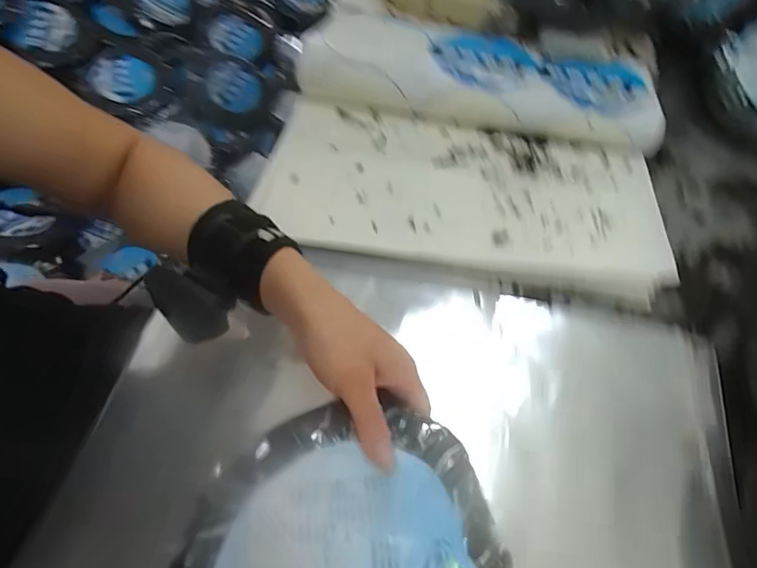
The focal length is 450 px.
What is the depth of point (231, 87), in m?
1.20
